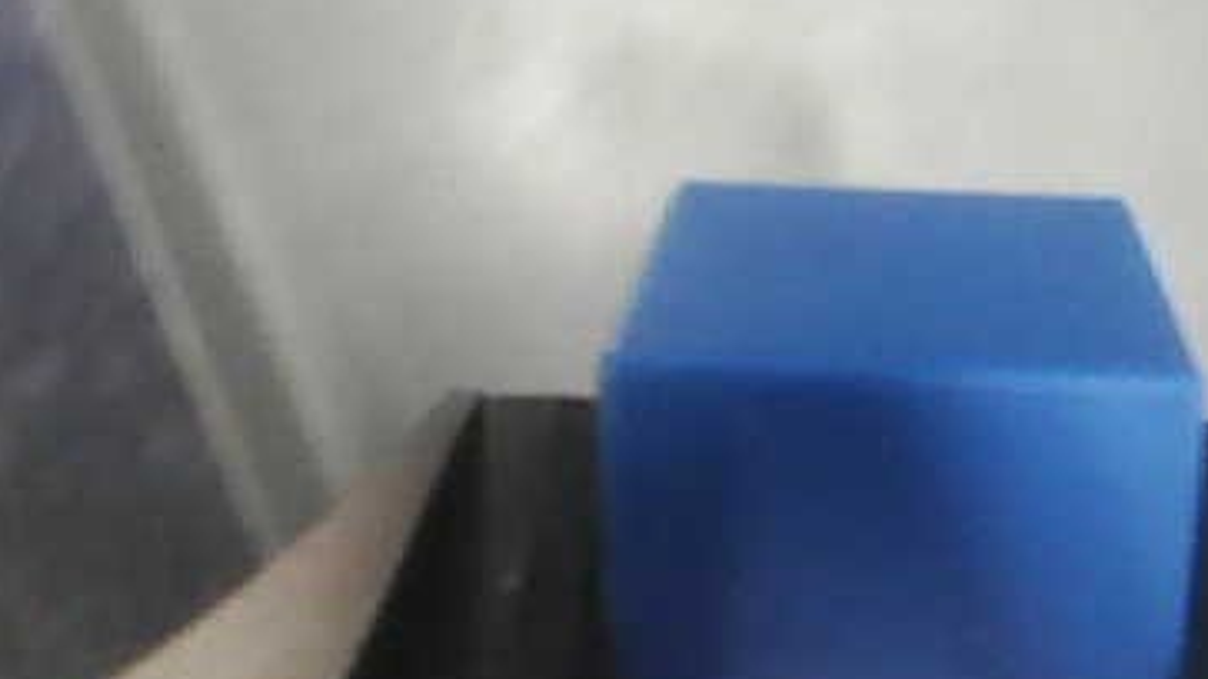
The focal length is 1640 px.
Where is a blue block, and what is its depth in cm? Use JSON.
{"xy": [906, 424], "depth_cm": 9.7}
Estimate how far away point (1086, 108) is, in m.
0.285
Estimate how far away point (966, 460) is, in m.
0.098
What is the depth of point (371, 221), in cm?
27.0
